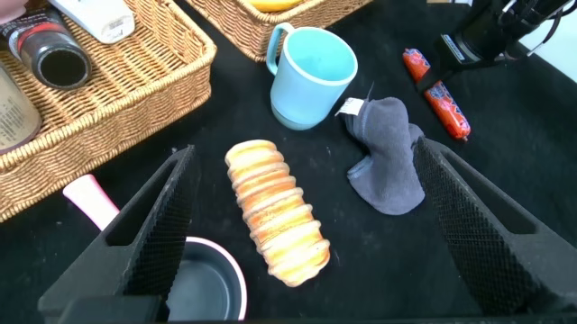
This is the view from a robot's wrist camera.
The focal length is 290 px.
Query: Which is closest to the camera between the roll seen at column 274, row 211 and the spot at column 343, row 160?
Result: roll seen at column 274, row 211
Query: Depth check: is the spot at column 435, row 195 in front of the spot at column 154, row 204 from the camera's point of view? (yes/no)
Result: no
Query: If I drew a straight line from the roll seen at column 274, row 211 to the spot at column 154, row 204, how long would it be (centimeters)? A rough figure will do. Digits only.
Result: 18
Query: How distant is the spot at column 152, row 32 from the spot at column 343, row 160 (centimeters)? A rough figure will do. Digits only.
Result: 28
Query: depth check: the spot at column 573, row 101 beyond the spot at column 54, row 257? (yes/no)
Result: yes
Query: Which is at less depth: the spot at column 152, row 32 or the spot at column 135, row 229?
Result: spot at column 135, row 229
